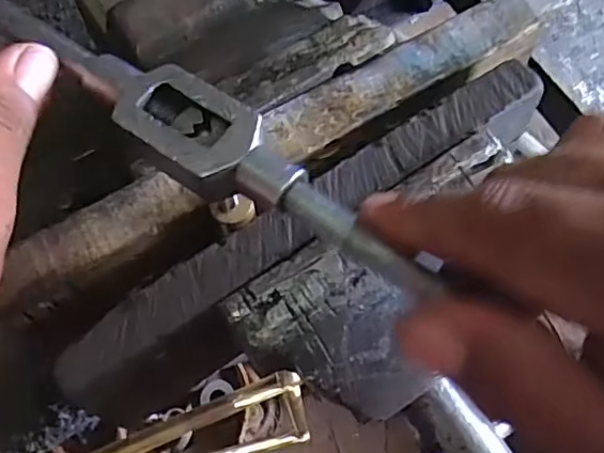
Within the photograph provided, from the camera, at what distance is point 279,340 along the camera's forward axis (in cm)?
21.0

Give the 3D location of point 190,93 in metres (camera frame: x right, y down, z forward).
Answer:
(-0.034, -0.040, 0.188)

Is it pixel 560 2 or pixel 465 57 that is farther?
pixel 560 2

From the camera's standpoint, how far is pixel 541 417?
0.13 m

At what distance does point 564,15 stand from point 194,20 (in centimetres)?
106.5

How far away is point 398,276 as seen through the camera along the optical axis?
0.16m

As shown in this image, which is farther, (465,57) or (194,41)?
(194,41)

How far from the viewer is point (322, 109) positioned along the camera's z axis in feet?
0.81

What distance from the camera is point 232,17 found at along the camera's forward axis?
11.80 inches

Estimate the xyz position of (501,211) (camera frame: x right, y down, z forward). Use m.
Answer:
(0.043, -0.003, 0.135)

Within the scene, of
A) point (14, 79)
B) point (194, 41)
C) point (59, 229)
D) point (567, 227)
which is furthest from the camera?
point (194, 41)

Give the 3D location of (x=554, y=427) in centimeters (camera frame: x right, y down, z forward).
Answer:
(5.3, 4.2, 13.1)

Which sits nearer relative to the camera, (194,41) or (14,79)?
(14,79)

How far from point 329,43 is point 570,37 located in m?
1.05

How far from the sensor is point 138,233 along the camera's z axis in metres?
0.23

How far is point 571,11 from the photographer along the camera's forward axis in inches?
45.92

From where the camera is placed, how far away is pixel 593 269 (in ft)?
0.41

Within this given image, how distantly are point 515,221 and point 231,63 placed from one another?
0.17 m

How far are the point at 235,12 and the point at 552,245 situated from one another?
221 mm

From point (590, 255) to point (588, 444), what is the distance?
0.04 m

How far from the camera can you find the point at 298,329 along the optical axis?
0.21 m

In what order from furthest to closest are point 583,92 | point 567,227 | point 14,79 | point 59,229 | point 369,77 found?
point 583,92 > point 369,77 > point 59,229 > point 14,79 > point 567,227

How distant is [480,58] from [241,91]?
101 millimetres
